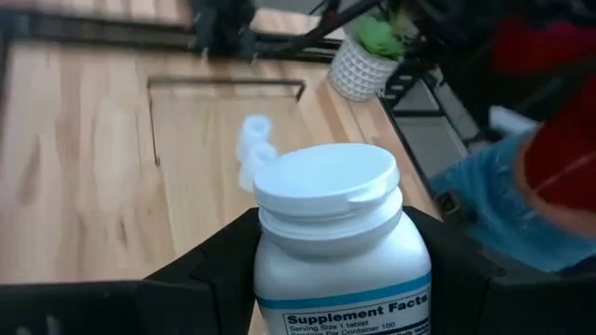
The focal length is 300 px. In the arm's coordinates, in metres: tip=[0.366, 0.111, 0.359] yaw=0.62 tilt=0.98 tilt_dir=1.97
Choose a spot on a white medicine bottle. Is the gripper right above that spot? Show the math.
White medicine bottle: at (325, 186)
Going straight down, the gripper lands at: (328, 223)
Error right in the image ≈ -0.017 m
Error up in the image ≈ -0.008 m, after correcting for the viewing angle (in raw pixels, the point is above the landing spot)
Image right, in the arm's axes = (cos(yaw), sin(yaw)) = (cos(0.62), sin(0.62)) = (0.814, 0.581)
Image up, in the arm's axes = (-sin(yaw), cos(yaw)) = (-0.581, 0.814)
Move = error right × image right + error up × image up = -0.017 × (0.814, 0.581) + (-0.008) × (-0.581, 0.814) = (-0.009, -0.016) m
Target = tip + move = (0.366, 0.111) + (-0.009, -0.016) = (0.357, 0.095) m
Distance to move = √((-0.009)² + (-0.016)²) = 0.018 m
Lined up (within 0.02 m)? 0.018 < 0.02, so yes
